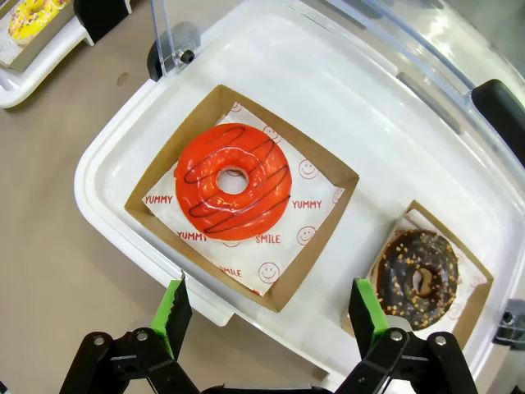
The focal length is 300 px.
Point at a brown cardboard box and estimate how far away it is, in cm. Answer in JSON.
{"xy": [217, 103], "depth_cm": 24.0}
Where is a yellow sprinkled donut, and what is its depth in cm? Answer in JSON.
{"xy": [41, 12], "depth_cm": 22.4}
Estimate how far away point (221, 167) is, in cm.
22.1
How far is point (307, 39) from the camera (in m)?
0.282
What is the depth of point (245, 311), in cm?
22.2
